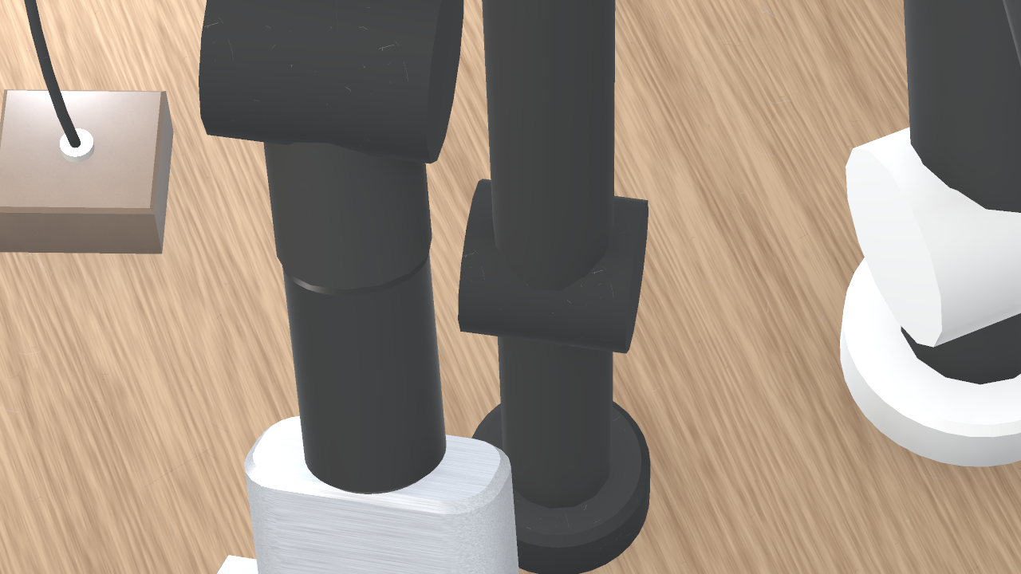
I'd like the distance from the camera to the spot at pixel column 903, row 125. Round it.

166 cm or so.

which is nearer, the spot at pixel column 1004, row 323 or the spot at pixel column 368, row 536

That would be the spot at pixel column 368, row 536.

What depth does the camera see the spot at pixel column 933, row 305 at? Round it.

I'd estimate 146 cm.

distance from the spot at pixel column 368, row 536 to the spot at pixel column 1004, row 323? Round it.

Looks like 48 cm.

